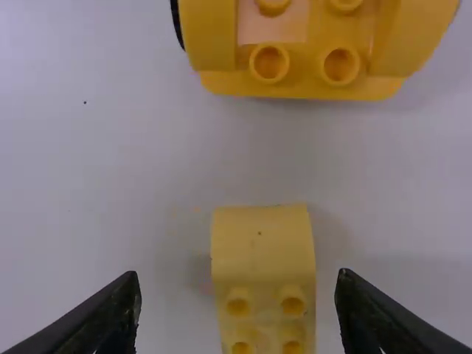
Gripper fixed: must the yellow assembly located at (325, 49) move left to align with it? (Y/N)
Y.
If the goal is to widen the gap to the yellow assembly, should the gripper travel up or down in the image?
Down.
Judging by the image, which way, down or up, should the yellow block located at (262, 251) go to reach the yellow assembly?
Up.
